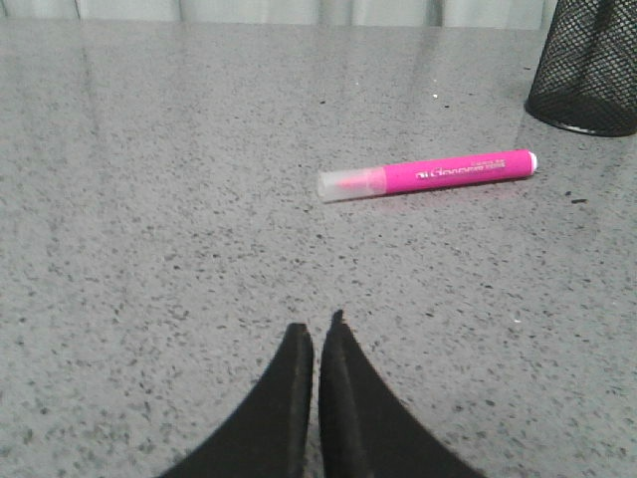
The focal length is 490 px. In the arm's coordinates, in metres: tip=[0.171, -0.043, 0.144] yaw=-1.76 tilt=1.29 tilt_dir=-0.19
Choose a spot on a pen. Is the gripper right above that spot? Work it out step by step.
Pen: pixel (508, 164)
Spot straight below the gripper: (309, 458)
Gap right in the picture: about 0.109 m
Gap up in the picture: about 0.169 m
Picture right, in the arm's axes = (cos(yaw), sin(yaw)) = (cos(-1.76), sin(-1.76)) = (-0.188, -0.982)
Picture up, in the arm's axes = (-sin(yaw), cos(yaw)) = (0.982, -0.188)
Move = gap right * picture right + gap up * picture up = 0.109 * (-0.188, -0.982) + 0.169 * (0.982, -0.188) = (0.145, -0.139) m
Target = tip + move = (0.171, -0.043) + (0.145, -0.139) = (0.316, -0.182) m
Distance to move = sqrt(0.145^2 + (-0.139)^2) = 0.201 m
Lined up (within 0.02 m)? 0.201 >= 0.02, so no
